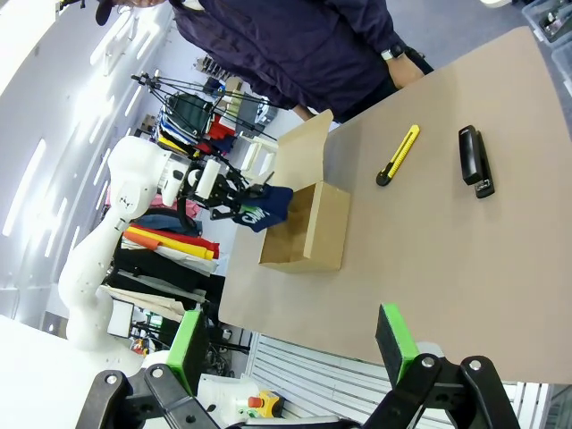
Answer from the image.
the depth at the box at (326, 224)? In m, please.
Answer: Depth: 0.693 meters.
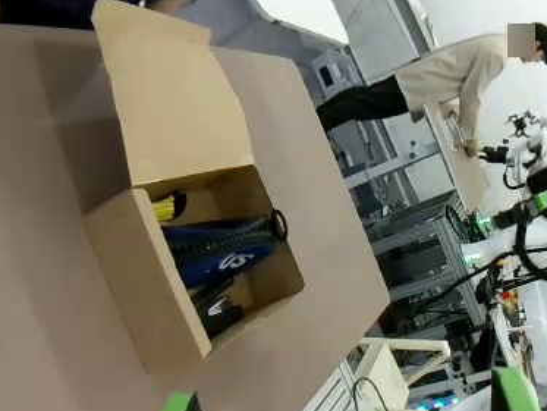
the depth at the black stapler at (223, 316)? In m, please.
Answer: Depth: 0.668 meters.
